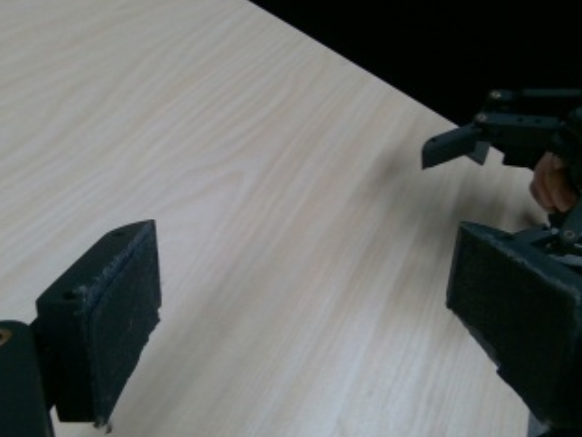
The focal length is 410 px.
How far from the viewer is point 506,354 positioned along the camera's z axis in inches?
3.20

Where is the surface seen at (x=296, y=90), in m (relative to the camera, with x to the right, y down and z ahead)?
(0.004, -0.117, 0.369)

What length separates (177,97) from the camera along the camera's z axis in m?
0.316

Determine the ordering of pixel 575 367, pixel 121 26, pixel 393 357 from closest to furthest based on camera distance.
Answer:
pixel 575 367 < pixel 393 357 < pixel 121 26

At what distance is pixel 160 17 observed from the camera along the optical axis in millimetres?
370

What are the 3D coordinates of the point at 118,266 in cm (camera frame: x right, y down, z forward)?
(-3.3, 0.9, 7.5)

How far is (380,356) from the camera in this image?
0.242m

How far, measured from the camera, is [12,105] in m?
0.261

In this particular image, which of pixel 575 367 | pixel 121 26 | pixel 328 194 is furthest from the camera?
pixel 121 26

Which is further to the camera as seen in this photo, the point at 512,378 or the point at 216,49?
the point at 216,49

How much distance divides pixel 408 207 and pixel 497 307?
0.809 ft

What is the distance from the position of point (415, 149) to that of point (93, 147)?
0.268 meters

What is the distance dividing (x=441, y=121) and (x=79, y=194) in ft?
1.114

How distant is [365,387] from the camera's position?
0.747 feet

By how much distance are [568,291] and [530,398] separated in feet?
0.070

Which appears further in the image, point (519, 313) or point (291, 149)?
point (291, 149)

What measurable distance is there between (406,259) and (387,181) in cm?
7.4

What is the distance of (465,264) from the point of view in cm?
9.4

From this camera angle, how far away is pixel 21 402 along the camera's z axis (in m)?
0.048

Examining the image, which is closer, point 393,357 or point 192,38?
point 393,357

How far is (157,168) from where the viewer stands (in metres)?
0.270

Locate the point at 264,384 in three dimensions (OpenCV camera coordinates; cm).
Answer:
(-1.4, 8.7, 21.1)

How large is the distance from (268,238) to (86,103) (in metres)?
0.165
